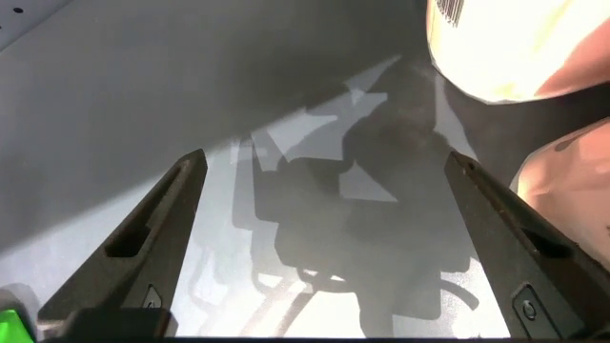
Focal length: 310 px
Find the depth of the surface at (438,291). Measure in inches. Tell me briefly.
Around 5 inches.
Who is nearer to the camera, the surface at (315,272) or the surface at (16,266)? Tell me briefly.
I'd say the surface at (315,272).
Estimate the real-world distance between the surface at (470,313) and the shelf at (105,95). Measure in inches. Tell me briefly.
About 10 inches apart.
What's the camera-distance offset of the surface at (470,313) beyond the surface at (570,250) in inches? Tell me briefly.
2 inches farther.
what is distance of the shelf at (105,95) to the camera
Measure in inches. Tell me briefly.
It's 8 inches away.
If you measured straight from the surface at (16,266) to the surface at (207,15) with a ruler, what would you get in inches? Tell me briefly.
It comes to 9 inches.
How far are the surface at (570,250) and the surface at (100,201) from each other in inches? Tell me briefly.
The distance is about 9 inches.
